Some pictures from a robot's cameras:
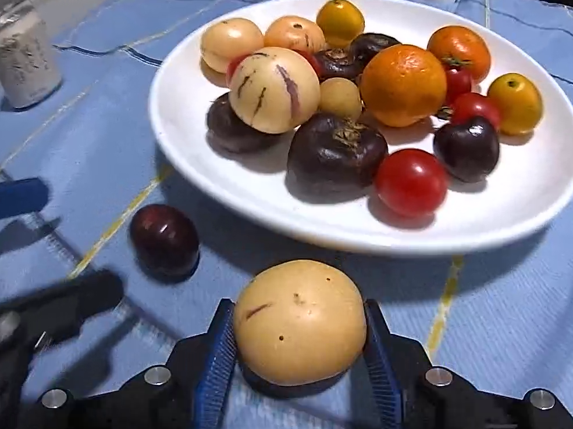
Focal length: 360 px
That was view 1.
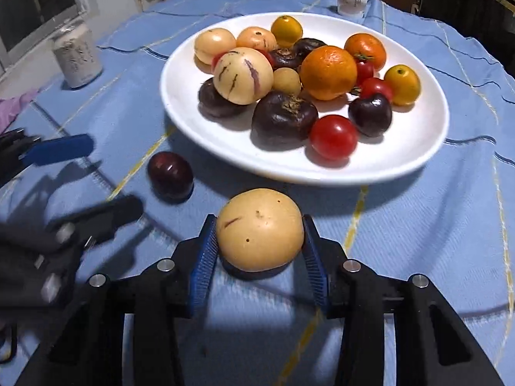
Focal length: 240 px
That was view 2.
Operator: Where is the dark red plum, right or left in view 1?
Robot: left
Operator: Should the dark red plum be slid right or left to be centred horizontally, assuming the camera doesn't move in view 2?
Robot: right
